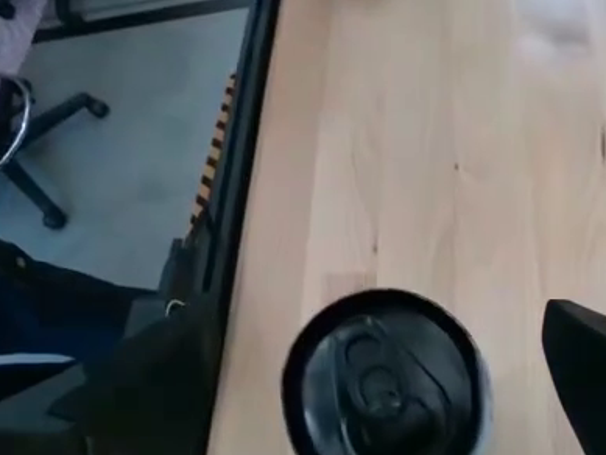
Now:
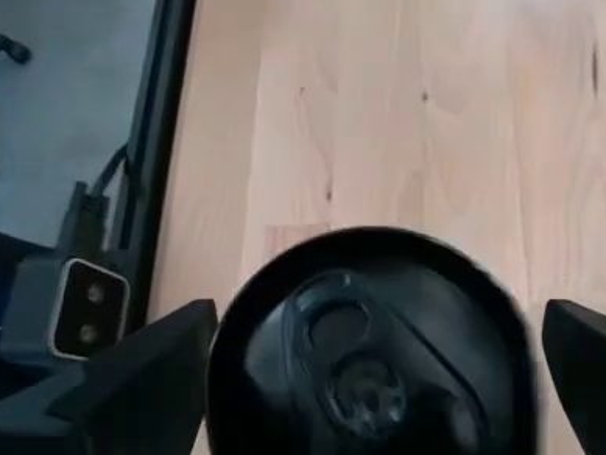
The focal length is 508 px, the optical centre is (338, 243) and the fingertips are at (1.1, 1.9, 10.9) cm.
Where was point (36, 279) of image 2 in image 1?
[146, 317]
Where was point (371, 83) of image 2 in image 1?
[411, 155]
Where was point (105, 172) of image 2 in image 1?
[193, 229]
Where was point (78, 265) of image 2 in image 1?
[176, 305]
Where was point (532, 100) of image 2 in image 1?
[548, 169]
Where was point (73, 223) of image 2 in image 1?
[172, 271]
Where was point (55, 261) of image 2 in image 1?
[161, 302]
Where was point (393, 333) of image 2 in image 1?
[398, 356]
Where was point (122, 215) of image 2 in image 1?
[204, 264]
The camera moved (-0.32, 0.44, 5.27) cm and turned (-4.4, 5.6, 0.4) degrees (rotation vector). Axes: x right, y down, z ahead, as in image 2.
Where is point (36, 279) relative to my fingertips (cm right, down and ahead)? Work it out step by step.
Match in image 1: (146, 317)
Lens distortion: small
Without the rotation = (146, 317) rotated by (4.4, -5.6, -0.4) degrees = (89, 281)
Disparity in x = 89 − 36 = 53 px
Pixels from centre = 89 − 338 = -249 px
Depth = (focal length × move right − pixels from centre × move ahead) ÷ disparity = (508 × (-0.32) − (-249) × 5.27) ÷ 53 = (-162.56 − (-1312.23)) ÷ 53 = 1149.67 ÷ 53 = 21.7 cm
Right of the camera = (x − centre x) × depth ÷ focal length = (36 − 338) × 21.7 ÷ 508 = -12.9 cm
Down from the camera = (y − centre y) × depth ÷ focal length = (279 − 243) × 21.7 ÷ 508 = 1.5 cm
Offset = (right, down, depth) − fingertips = (-12.9, 1.5, 21.7) − (1.1, 1.9, 10.9) = (-14.0, -0.4, 10.8) cm
If I closed now, would that point be between the fingertips? no
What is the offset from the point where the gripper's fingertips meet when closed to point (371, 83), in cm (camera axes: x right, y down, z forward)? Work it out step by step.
Match in image 1: (411, 155)
Lens distortion: small
Without the rotation = (411, 155) rotated by (4.4, -5.6, -0.4) degrees = (361, 115)
Disparity in y = 115 − 83 = 32 px
Pixels from centre = 115 − 243 = -128 px
Depth = (focal length × move down − pixels from centre × move ahead) ÷ disparity = (508 × 0.44 − (-128) × 5.27) ÷ 32 = (223.52 − (-674.56)) ÷ 32 = 898.08 ÷ 32 = 28.1 cm
Right of the camera = (x − centre x) × depth ÷ focal length = (371 − 338) × 28.1 ÷ 508 = 1.8 cm
Down from the camera = (y − centre y) × depth ÷ focal length = (83 − 243) × 28.1 ÷ 508 = -8.9 cm
Offset = (right, down, depth) − fingertips = (1.8, -8.9, 28.1) − (1.1, 1.9, 10.9) = (0.7, -10.8, 17.2) cm
If I closed now, would that point be between the fingertips? no
